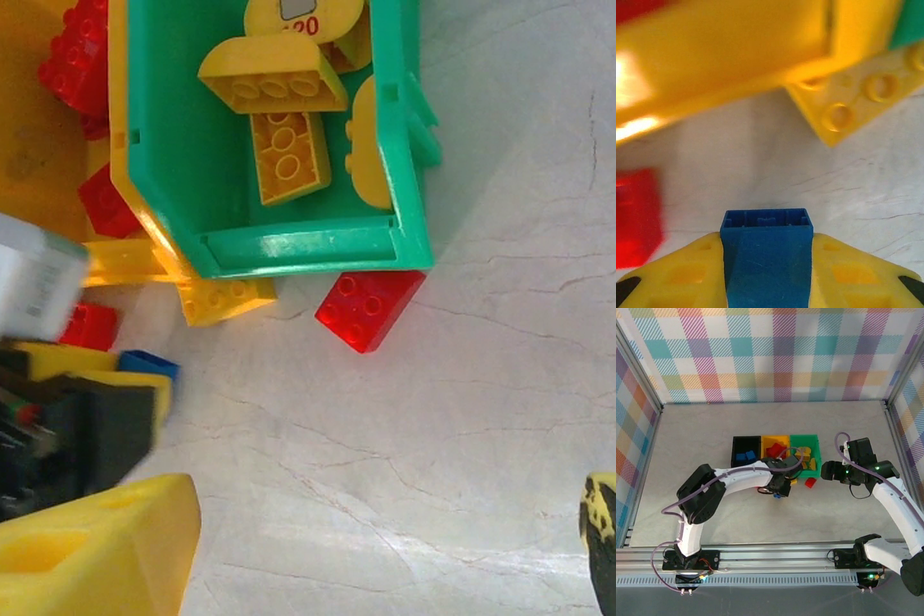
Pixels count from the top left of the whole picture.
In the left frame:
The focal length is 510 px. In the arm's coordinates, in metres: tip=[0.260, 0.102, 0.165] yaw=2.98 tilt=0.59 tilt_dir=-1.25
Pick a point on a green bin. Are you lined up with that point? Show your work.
Green bin: at (309, 244)
Spot straight below the gripper: (486, 399)
Offset right in the image: about -0.072 m
Offset up in the image: about 0.072 m
Image right, in the arm's axes = (cos(yaw), sin(yaw)) = (cos(2.98), sin(2.98)) = (-0.987, 0.161)
Image up, in the arm's axes = (-sin(yaw), cos(yaw)) = (-0.161, -0.987)
Move = offset right * image right + offset up * image up = -0.072 * (-0.987, 0.161) + 0.072 * (-0.161, -0.987) = (0.059, -0.083) m
New position = tip + move = (0.260, 0.102) + (0.059, -0.083) = (0.319, 0.019) m
Length of the move = sqrt(0.059^2 + (-0.083)^2) = 0.102 m
Lined up (within 0.02 m)? 0.102 >= 0.02, so no
